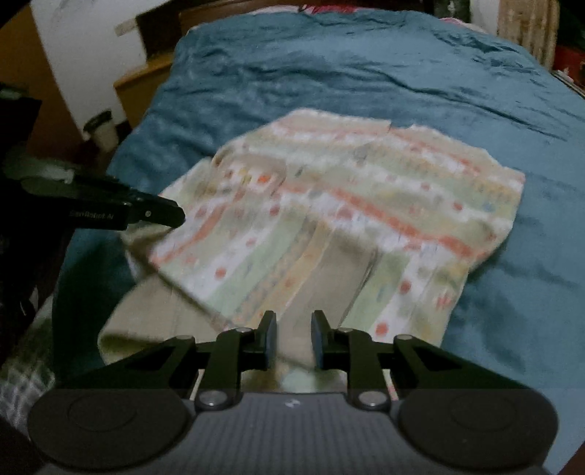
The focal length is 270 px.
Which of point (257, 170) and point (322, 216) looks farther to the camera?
point (257, 170)

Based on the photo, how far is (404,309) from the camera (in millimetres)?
163

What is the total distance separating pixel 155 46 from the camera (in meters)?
1.298

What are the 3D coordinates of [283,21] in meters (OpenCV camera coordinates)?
(-0.055, -1.275, 1.086)

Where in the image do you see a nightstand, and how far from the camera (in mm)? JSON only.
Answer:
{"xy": [143, 80], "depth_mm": 1211}

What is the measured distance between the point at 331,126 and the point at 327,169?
4.57 inches

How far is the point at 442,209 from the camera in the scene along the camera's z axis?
0.666ft

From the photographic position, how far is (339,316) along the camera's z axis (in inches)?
6.68

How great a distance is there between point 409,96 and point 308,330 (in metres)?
0.443

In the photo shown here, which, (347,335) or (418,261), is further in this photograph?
(418,261)

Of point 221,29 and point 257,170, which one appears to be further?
point 221,29

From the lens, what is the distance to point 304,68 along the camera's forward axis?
510mm

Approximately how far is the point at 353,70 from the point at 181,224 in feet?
1.601

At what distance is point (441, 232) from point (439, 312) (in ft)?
0.232

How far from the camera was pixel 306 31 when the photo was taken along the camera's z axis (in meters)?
0.978

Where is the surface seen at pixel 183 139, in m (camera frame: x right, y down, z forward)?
(-0.170, -0.175, 0.370)

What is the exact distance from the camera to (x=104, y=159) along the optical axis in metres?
1.538

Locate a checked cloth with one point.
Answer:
(22,368)

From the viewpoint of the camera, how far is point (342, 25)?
1016 millimetres
